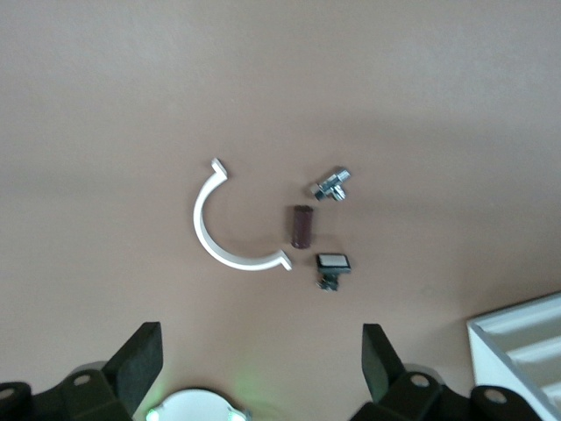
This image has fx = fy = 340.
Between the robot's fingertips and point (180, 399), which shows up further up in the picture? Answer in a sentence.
The robot's fingertips are further up in the picture.
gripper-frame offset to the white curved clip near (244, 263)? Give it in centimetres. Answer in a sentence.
In the gripper's own frame, the offset from the fingertips to the white curved clip near (244, 263) is 5.1 cm left, 4.6 cm down and 36.1 cm forward.
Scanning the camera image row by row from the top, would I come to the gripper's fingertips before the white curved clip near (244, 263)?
No.
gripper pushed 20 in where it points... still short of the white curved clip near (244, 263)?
No
